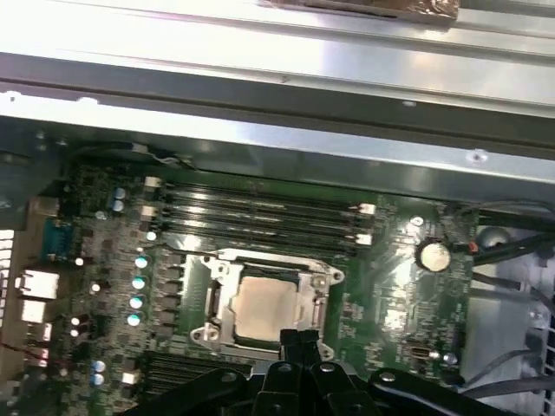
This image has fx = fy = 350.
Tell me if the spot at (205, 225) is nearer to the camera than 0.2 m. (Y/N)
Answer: N
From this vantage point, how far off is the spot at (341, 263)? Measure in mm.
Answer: 246 mm
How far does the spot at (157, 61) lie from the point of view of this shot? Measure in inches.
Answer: 10.9 in
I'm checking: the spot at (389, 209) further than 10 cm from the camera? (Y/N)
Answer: Y
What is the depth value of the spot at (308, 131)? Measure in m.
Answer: 0.100 m
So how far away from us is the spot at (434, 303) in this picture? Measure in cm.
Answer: 24.4 cm
